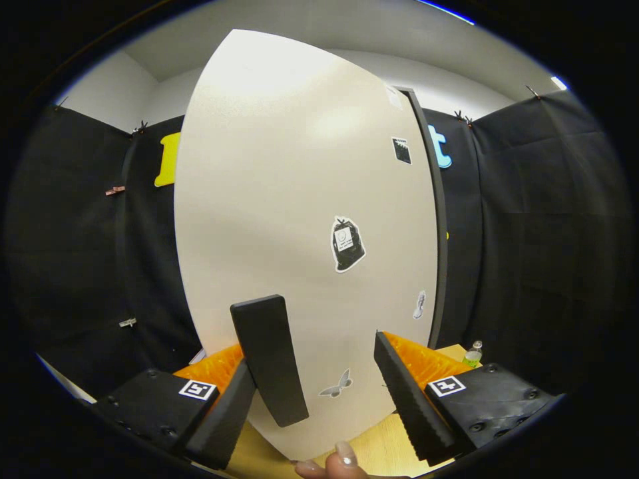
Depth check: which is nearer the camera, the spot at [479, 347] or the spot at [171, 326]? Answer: The spot at [479, 347]
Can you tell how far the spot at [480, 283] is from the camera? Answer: 85.1 centimetres
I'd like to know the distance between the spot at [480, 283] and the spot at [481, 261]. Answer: 12.8 centimetres
